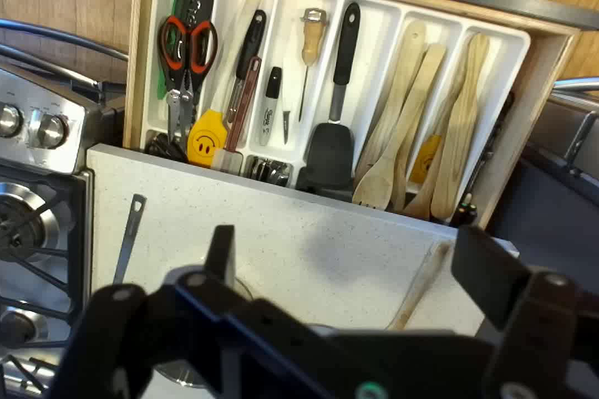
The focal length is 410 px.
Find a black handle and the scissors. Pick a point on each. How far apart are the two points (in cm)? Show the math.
Black handle: at (351, 18), depth ≈ 61.9 cm
Scissors: at (188, 51), depth ≈ 65.2 cm
Difference across the image ≈ 25.6 cm
Depth difference = 65.2 − 61.9 = 3.3 cm
Straight-line distance = √(difference across the image² + depth difference²) = √(25.6² + 3.3²) = 25.8 cm
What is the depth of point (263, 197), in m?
0.619
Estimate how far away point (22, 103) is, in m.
0.596
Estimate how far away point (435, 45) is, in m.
0.617
